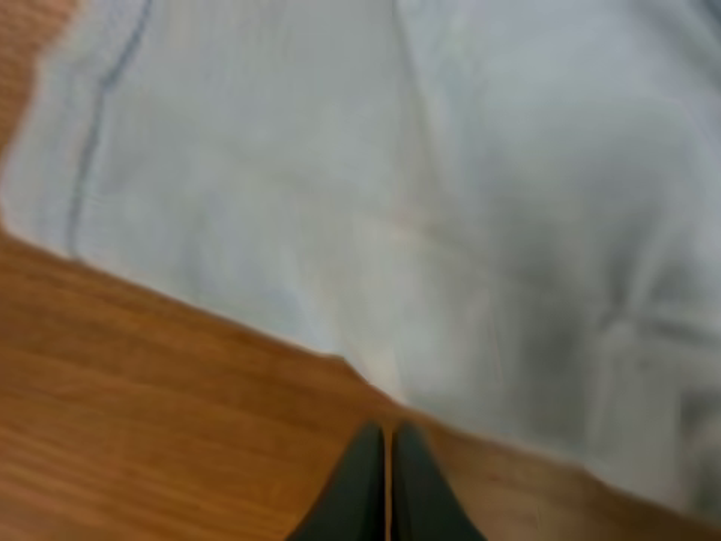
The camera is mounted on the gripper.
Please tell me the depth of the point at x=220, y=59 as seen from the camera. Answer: 12.3 centimeters
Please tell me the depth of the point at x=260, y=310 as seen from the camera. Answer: 14.1 centimeters
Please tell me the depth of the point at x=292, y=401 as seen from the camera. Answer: 14.9 centimeters
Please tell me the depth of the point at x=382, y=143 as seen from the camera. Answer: 12.7 centimeters
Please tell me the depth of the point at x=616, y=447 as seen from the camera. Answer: 15.2 centimeters
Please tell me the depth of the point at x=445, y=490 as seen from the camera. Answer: 6.5 centimeters
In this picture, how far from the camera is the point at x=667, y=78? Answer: 12.1 centimeters
